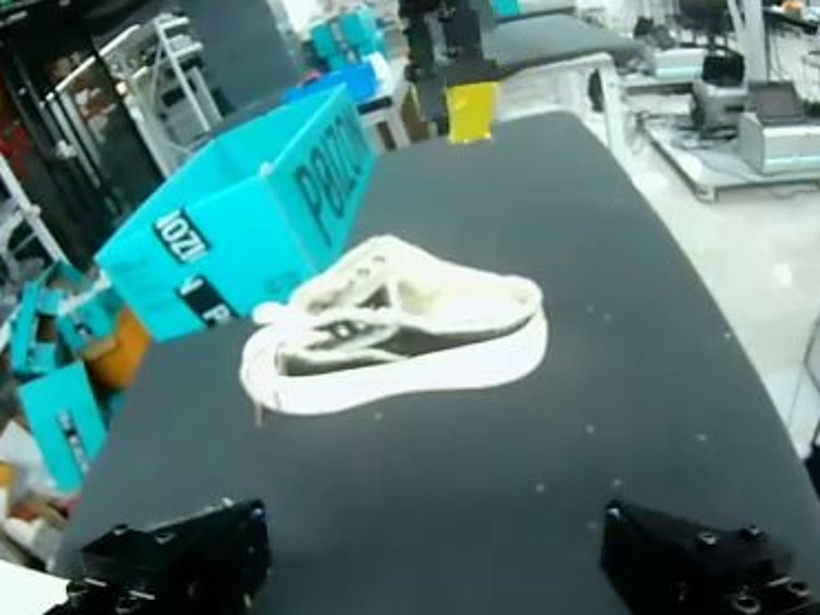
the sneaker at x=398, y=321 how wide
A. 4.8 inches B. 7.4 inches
A
